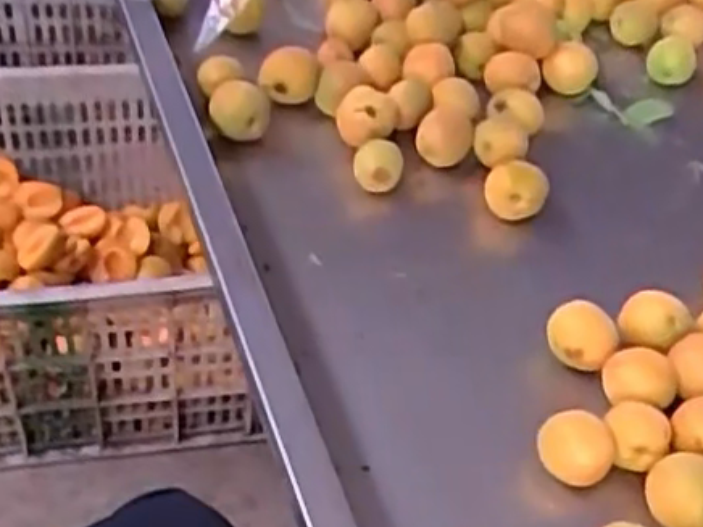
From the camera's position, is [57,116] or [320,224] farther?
[57,116]

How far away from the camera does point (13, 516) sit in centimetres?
99.5

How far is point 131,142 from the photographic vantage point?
3.653 feet

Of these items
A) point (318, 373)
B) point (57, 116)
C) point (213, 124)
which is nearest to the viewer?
point (318, 373)

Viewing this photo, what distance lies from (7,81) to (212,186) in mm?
475

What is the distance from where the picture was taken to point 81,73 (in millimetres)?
1069

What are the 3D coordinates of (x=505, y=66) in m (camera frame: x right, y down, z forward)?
(0.139, -0.177, 0.893)

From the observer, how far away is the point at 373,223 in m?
0.77

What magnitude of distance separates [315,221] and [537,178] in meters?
0.17

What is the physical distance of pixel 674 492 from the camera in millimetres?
578

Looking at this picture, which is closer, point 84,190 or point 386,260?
point 386,260

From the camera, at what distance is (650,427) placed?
1.994ft

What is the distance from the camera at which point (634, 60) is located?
96.3 centimetres

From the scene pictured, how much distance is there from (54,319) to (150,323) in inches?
3.54

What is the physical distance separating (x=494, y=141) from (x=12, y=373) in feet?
1.64

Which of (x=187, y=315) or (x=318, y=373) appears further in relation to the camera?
(x=187, y=315)

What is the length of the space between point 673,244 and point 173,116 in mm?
412

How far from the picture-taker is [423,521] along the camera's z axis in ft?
2.09

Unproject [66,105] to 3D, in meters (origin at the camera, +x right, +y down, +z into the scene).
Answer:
(-0.309, -0.171, 1.057)

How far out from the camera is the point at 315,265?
726 mm

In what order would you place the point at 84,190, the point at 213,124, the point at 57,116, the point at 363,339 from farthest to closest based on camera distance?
the point at 84,190 → the point at 57,116 → the point at 213,124 → the point at 363,339

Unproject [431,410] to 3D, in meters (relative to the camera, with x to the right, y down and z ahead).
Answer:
(0.057, 0.105, 0.693)

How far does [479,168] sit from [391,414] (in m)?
0.25
